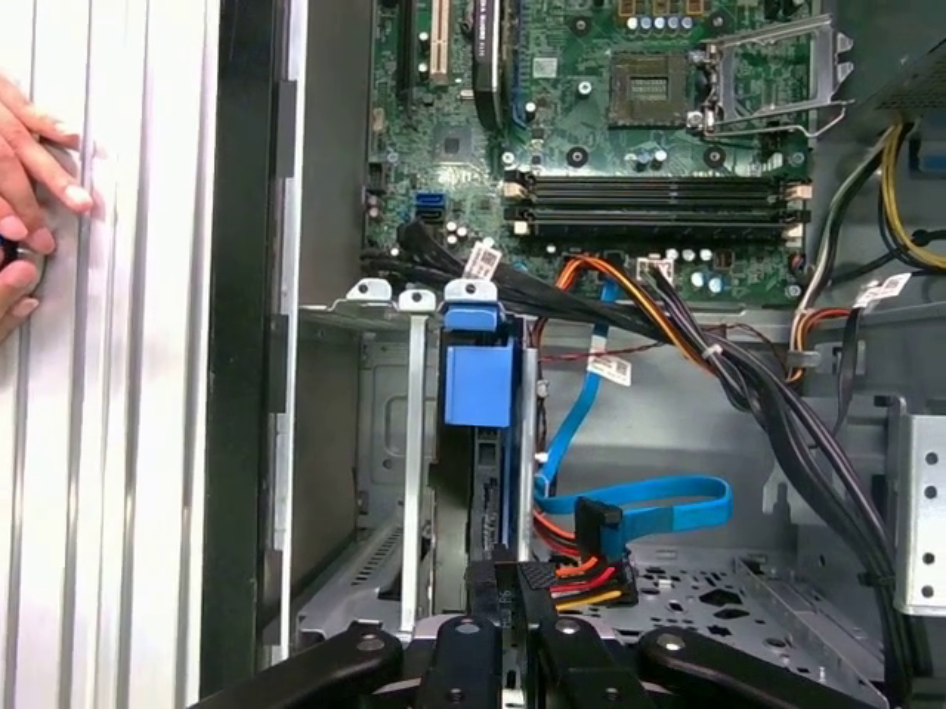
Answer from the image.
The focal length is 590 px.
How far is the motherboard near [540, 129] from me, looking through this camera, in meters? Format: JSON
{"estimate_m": 0.334}
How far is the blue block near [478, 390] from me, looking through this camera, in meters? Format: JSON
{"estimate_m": 0.195}
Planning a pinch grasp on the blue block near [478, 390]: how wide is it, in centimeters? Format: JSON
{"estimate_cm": 2.2}
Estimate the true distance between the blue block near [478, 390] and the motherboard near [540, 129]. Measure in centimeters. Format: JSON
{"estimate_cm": 20.3}
